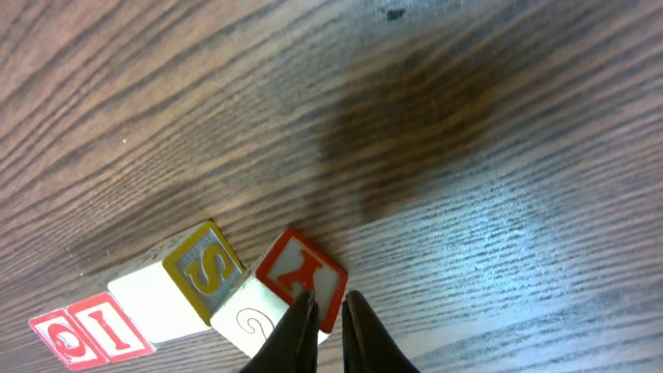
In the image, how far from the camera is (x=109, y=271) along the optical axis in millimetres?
151

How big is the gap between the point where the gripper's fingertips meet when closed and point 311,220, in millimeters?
34

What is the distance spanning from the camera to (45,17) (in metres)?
0.116

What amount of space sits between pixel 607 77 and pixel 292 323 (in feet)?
0.311

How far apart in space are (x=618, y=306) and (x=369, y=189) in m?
0.085

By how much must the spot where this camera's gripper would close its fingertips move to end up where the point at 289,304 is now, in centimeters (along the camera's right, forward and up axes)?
(-1.2, 0.6, -0.1)

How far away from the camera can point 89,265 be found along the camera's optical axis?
0.165m

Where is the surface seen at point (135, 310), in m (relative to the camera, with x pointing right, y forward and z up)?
(-0.069, 0.118, -0.045)

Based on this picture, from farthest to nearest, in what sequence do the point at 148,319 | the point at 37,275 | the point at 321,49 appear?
1. the point at 37,275
2. the point at 148,319
3. the point at 321,49

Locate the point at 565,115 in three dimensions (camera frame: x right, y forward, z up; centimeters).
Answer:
(6.2, 8.7, 1.8)

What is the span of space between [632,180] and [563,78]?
0.112 feet

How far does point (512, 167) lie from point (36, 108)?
0.176 metres

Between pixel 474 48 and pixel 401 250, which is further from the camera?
pixel 401 250

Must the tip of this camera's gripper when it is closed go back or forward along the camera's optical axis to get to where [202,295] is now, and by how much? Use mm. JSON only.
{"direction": "forward", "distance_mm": 20}

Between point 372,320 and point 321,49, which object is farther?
point 321,49

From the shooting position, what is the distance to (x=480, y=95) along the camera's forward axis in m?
0.090

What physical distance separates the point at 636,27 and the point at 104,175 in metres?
0.178

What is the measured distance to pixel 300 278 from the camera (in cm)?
11.0

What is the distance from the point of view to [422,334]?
0.417 feet

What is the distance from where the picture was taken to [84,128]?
0.431ft

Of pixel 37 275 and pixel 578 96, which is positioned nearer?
pixel 578 96

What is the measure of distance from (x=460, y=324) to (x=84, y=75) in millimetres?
164

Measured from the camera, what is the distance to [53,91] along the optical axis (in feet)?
0.421

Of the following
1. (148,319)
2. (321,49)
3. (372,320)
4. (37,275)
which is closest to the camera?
(372,320)

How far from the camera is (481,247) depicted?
10.7 cm

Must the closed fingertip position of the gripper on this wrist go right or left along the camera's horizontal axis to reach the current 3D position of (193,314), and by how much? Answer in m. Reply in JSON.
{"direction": "left", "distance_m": 0.045}

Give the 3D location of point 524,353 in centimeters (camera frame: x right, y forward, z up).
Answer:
(7.0, 11.9, -6.0)
